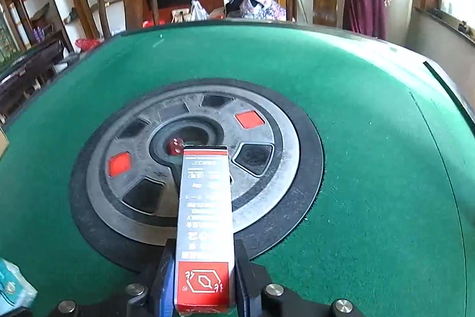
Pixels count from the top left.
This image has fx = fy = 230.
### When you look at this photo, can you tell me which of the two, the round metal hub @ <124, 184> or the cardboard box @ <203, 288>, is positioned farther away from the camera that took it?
The round metal hub

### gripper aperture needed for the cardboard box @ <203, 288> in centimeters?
About 2.6cm

